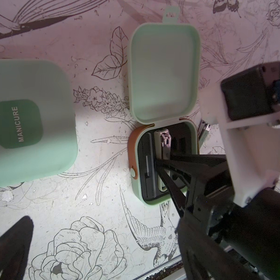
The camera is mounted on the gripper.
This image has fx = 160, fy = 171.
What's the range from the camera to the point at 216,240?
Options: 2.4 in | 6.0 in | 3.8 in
6.0 in
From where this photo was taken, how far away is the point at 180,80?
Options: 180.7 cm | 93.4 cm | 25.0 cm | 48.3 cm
25.0 cm
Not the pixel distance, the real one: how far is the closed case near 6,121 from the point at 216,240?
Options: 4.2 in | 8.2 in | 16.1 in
8.2 in
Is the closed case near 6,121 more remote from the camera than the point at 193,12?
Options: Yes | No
No
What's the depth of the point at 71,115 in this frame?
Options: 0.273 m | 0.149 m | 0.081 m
0.149 m
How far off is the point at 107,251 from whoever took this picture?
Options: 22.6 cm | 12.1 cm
22.6 cm
